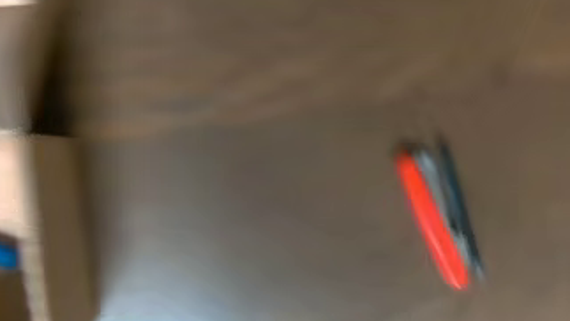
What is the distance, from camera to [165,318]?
1.381ft

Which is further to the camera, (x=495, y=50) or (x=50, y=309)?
(x=495, y=50)

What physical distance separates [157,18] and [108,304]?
20.8 centimetres

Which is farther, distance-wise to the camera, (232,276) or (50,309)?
(232,276)

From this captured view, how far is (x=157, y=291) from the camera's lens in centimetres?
42.0

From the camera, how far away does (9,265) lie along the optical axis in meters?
0.406

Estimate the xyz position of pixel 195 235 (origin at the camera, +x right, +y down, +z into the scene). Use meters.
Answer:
(-0.065, 0.055, 0.421)

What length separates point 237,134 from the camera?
422 millimetres

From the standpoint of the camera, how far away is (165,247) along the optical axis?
0.420m

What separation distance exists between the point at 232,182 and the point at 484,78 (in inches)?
8.19

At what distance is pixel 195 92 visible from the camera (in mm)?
419

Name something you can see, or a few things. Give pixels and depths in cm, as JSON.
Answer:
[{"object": "container", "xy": [55, 240], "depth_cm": 34.9}, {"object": "red cutter", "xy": [436, 217], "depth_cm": 41.2}]

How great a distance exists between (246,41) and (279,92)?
4.4 centimetres

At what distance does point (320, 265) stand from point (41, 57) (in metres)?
0.241

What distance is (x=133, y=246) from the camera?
1.373 ft

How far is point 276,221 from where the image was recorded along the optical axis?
0.425 m

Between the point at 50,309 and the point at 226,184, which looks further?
the point at 226,184

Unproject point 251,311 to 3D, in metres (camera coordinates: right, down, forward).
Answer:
(-0.024, 0.112, 0.425)
